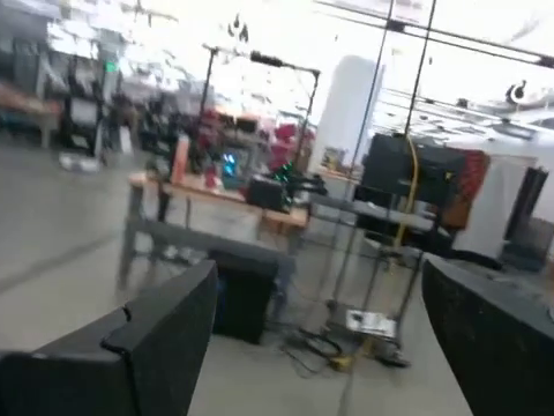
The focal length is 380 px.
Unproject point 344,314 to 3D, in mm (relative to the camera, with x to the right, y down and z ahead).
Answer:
(498, 787, 2738)

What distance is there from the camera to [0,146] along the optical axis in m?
5.27

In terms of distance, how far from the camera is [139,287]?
103.25 inches

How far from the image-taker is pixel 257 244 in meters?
2.34

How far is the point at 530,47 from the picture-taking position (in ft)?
10.81

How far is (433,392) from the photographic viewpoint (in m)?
2.23

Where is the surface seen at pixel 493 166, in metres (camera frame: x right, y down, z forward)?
(2.785, -0.526, 4.734)

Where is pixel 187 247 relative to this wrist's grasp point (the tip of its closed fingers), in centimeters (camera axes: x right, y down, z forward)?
(-57.3, 23.1, 224.0)

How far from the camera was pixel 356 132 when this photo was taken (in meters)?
3.97

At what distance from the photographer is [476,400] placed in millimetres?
80

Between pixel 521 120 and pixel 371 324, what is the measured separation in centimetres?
360.8

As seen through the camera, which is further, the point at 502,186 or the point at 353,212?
the point at 502,186

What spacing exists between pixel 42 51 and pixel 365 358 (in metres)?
5.22

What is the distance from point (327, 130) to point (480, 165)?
2.21 metres

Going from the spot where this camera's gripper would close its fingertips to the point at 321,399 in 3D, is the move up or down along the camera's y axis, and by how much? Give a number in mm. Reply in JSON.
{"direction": "down", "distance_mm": 989}

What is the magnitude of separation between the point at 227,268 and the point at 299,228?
0.58m

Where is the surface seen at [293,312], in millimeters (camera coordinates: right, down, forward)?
(126, 783, 2791)

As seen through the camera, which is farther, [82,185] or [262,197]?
[82,185]

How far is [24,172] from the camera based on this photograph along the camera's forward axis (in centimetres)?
453.5

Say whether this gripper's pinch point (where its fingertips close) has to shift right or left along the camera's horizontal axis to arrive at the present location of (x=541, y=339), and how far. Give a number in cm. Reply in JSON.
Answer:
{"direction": "right", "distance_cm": 3.3}

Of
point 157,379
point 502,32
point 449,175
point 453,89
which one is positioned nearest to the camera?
point 157,379

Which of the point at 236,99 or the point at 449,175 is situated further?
the point at 236,99

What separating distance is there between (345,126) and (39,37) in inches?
158.38

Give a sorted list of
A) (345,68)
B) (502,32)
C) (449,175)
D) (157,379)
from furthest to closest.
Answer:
1. (345,68)
2. (502,32)
3. (449,175)
4. (157,379)

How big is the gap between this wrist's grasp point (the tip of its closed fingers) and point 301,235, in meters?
2.46

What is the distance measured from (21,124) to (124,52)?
1783 millimetres

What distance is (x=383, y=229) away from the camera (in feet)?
8.09
